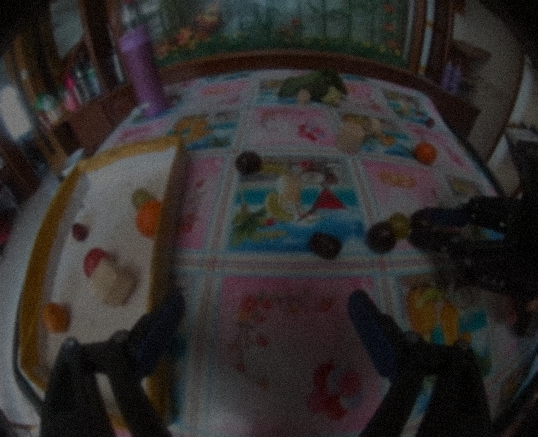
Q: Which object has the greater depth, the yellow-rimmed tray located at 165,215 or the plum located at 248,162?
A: the plum
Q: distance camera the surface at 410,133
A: 294 mm
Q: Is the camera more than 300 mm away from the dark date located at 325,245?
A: no
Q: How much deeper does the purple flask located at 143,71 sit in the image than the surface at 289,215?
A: 96 mm
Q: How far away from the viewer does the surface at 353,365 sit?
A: 112 mm
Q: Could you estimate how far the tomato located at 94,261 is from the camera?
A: 139 mm
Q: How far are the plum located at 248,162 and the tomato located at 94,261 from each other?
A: 182 mm
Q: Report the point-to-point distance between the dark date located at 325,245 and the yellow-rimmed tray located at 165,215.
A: 129 mm
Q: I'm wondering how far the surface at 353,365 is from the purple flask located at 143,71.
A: 533 mm
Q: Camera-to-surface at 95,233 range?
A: 187 mm
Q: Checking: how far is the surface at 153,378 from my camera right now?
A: 86 mm
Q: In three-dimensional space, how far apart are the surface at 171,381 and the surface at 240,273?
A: 103 mm
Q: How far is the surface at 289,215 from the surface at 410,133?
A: 299 mm
